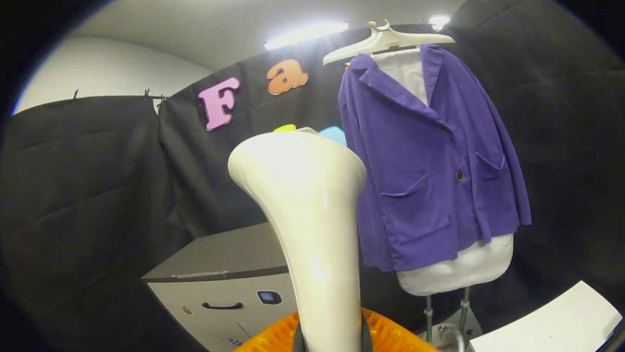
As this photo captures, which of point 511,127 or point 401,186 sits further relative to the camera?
point 511,127

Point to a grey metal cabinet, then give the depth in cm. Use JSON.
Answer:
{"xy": [217, 280], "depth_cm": 38.2}

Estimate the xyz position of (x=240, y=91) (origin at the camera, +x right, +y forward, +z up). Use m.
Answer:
(-0.391, 1.155, 0.535)

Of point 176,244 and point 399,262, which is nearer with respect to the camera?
point 399,262

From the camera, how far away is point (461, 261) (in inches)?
17.05

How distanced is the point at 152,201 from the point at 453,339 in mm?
1681

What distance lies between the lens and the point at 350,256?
4.31 inches

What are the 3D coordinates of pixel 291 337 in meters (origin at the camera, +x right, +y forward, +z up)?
(-0.013, 0.089, -0.091)

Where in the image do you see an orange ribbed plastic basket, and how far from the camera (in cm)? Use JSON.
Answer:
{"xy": [394, 343], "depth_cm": 7.5}

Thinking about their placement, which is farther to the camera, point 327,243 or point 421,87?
point 421,87

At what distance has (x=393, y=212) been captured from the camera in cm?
50.3

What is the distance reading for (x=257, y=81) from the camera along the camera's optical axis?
3.771 feet

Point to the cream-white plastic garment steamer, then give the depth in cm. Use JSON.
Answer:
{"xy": [313, 231], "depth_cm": 11.1}

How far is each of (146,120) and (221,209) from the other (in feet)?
2.564

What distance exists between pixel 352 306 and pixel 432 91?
1.724 feet

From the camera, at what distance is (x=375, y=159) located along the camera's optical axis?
0.507 meters

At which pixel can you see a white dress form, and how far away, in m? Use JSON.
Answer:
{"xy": [458, 265], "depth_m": 0.435}

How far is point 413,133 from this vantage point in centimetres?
47.4

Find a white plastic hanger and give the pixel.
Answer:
(387, 40)

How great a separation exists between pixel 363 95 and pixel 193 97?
1.091m

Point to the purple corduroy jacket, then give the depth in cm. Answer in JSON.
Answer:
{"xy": [429, 167], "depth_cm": 46.8}

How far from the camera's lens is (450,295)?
975 millimetres

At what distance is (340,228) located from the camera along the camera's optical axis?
0.375ft
